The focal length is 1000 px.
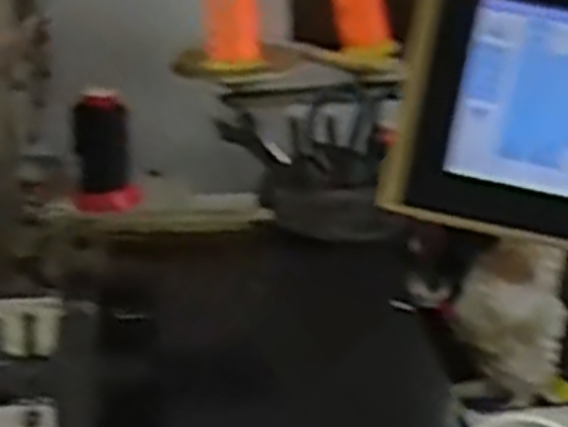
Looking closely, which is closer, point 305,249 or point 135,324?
point 135,324

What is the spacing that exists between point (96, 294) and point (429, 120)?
11.06 inches

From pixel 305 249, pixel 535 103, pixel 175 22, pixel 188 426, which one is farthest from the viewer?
pixel 175 22

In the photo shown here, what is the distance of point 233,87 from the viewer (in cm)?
97.7

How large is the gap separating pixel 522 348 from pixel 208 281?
0.879 ft

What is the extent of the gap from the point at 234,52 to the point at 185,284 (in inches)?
13.44

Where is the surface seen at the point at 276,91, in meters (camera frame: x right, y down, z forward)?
(-0.007, -0.120, 0.997)

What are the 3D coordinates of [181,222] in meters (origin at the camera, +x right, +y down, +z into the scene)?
(-0.067, 0.006, 0.667)

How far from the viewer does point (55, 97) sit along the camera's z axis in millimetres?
1093

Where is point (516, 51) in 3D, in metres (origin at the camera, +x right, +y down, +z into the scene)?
(0.113, -0.079, 0.480)

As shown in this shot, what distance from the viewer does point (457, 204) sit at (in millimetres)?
491

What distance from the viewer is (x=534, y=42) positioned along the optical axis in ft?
1.568

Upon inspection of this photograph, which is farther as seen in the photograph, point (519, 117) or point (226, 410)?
point (226, 410)

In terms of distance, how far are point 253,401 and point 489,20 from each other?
34.9 centimetres

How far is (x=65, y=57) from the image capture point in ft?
3.821

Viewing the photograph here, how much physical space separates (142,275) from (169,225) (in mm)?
40

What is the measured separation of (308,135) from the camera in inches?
35.11

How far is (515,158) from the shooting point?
1.567 feet

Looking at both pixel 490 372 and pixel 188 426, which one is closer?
pixel 188 426

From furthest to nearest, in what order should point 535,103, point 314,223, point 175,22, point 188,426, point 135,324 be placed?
1. point 175,22
2. point 314,223
3. point 135,324
4. point 188,426
5. point 535,103

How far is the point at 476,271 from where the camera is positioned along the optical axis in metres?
0.794

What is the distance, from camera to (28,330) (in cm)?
46.4
